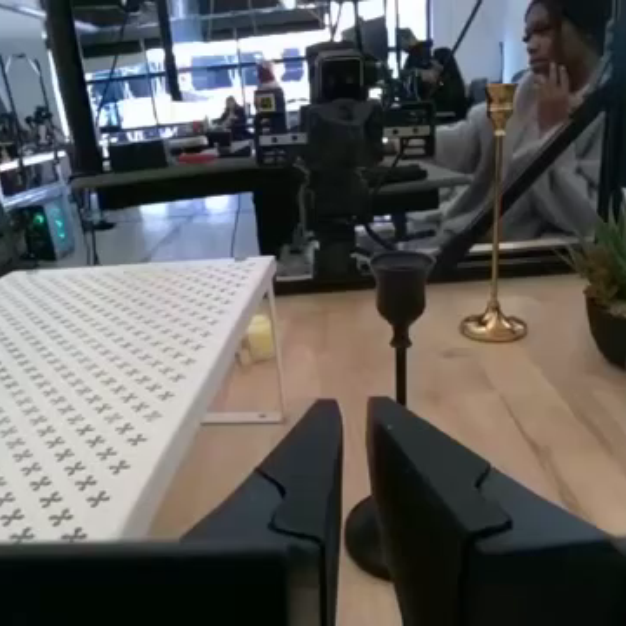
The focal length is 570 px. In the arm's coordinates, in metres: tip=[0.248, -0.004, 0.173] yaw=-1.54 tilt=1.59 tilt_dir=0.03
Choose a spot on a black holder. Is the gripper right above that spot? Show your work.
Black holder: at (400, 266)
Going straight down, the gripper lands at: (360, 611)
Offset right in the image ≈ 0.037 m
Offset up in the image ≈ 0.159 m
Image right, in the arm's axes = (cos(yaw), sin(yaw)) = (cos(-1.54), sin(-1.54)) = (0.031, -1.000)
Image up, in the arm's axes = (-sin(yaw), cos(yaw)) = (1.000, 0.031)
Move = offset right * image right + offset up * image up = 0.037 * (0.031, -1.000) + 0.159 * (1.000, 0.031) = (0.160, -0.032) m
New position = tip + move = (0.248, -0.004) + (0.160, -0.032) = (0.408, -0.036) m
Length of the move = sqrt(0.160^2 + (-0.032)^2) = 0.163 m
Lined up (within 0.02 m)? 0.163 >= 0.02, so no
